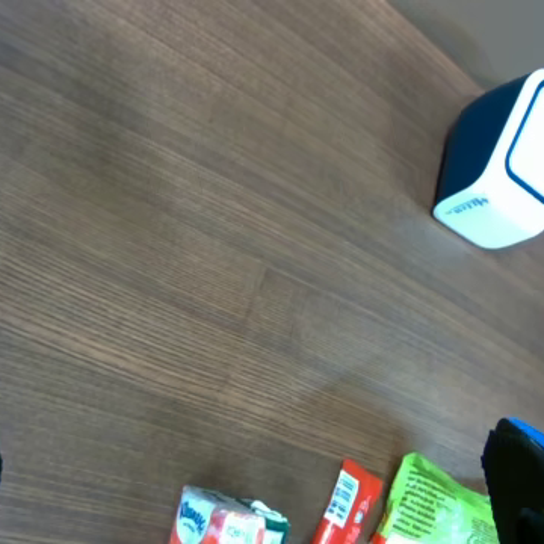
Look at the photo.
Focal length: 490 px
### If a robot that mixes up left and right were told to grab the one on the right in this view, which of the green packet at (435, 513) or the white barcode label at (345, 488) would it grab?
the white barcode label

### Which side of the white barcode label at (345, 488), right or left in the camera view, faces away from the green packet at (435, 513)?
left

